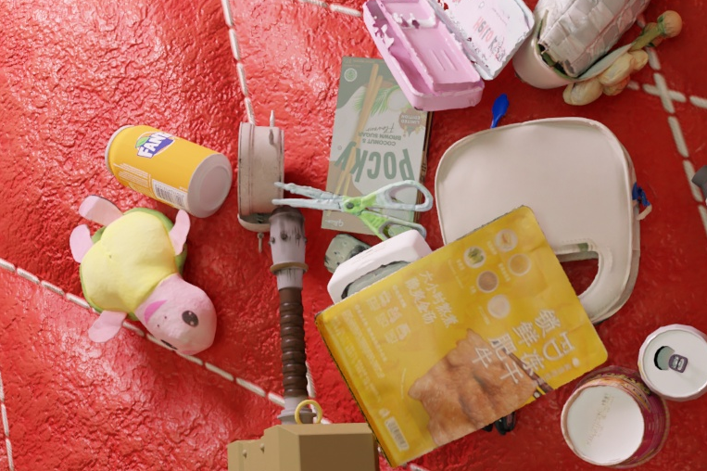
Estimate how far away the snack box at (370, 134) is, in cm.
91.5
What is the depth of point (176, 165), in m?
0.97
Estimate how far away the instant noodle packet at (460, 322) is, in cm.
79.2
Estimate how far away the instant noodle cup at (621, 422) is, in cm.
77.2
